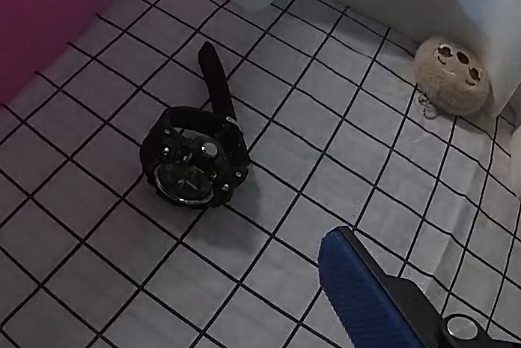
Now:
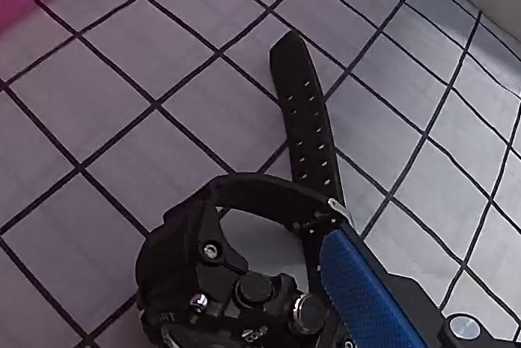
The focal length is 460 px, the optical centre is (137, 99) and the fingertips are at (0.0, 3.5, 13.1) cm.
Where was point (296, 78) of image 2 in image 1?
[211, 66]
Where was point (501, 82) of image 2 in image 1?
[356, 49]
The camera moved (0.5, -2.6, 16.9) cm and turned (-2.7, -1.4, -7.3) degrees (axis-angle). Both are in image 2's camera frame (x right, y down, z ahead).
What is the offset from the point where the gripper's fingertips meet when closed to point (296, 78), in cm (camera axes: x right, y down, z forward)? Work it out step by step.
Match in image 1: (211, 66)
Lens distortion: too large to triangulate
Depth ≈ 17.3 cm
Right of the camera ≈ 6.3 cm
Down from the camera ≈ -0.8 cm
Offset = (right, down, depth) − fingertips = (6.3, -0.8, 17.3) − (0.0, 3.5, 13.1) = (6.3, -4.3, 4.2) cm
Would the fingertips close on that exact spot? no
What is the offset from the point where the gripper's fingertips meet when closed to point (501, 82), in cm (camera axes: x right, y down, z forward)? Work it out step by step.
Match in image 1: (356, 49)
Lens distortion: too large to triangulate
Depth ≈ 19.9 cm
Right of the camera ≈ 20.5 cm
Down from the camera ≈ -1.0 cm
Offset = (right, down, depth) − fingertips = (20.5, -1.0, 19.9) − (0.0, 3.5, 13.1) = (20.5, -4.5, 6.8) cm
Would the fingertips close on that exact spot? no
